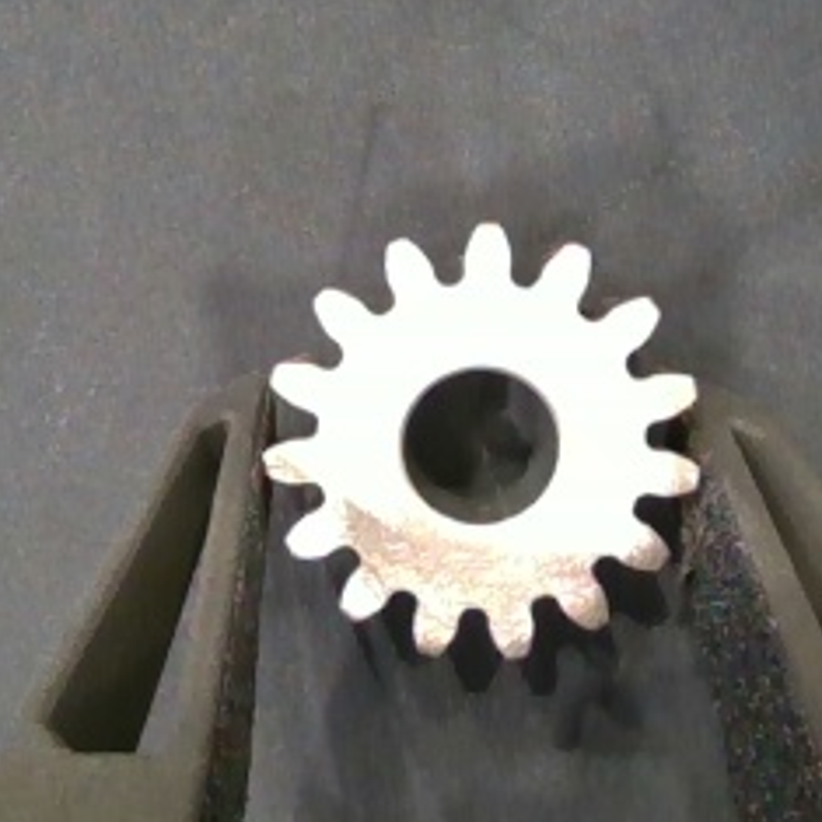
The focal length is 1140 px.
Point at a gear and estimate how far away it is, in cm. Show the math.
Location: (494, 554)
Edges: (480, 229), (480, 606)
Apparent size = 606 - 229 = 377 px
Actual size: about 3.8 cm
Depth = focal length * actual size / apparent size = 1140 * 3.8 / 377 = 11.5 cm
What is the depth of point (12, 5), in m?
0.13
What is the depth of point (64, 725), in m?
0.08
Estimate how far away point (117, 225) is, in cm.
13.3
